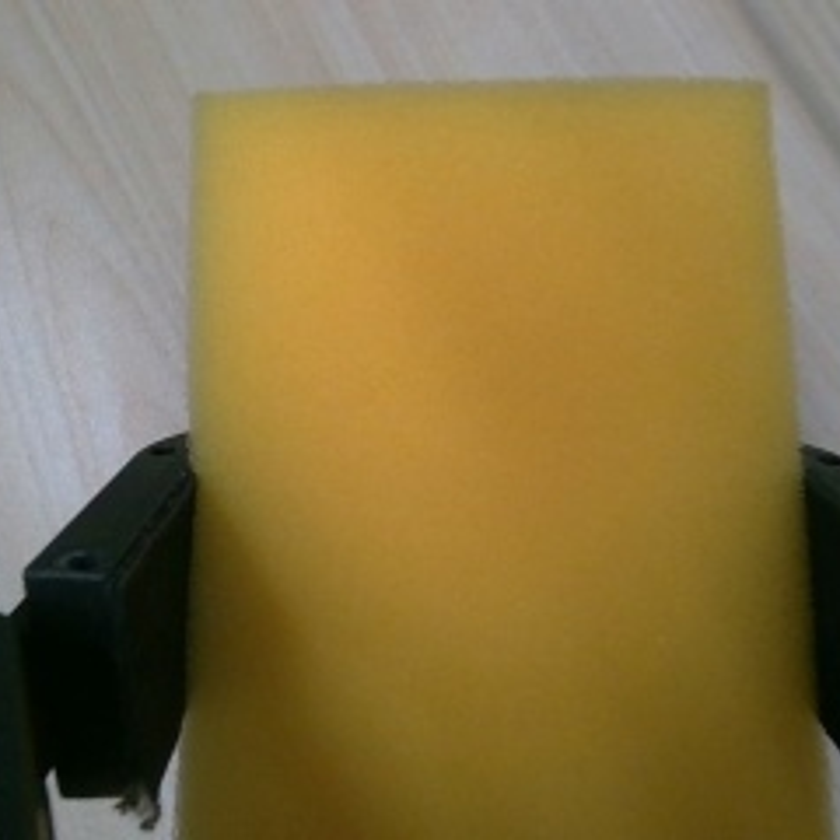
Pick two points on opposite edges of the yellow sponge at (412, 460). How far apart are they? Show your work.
Physical size ~ 6.7 cm
Edge pixels: (197, 460), (796, 460)
Size in pixels = 796 - 197 = 599 px
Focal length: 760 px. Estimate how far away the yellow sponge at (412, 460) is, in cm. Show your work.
Distance from the camera = focal length * physical size / size in pixels = 760 * 6.7 / 599 = 8.5 cm
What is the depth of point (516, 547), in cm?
8.0
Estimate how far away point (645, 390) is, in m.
0.081
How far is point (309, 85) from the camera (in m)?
0.168
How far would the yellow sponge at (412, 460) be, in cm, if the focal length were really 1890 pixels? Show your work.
Distance from the camera = focal length * physical size / size in pixels = 1890 * 6.7 / 599 = 21.1 cm
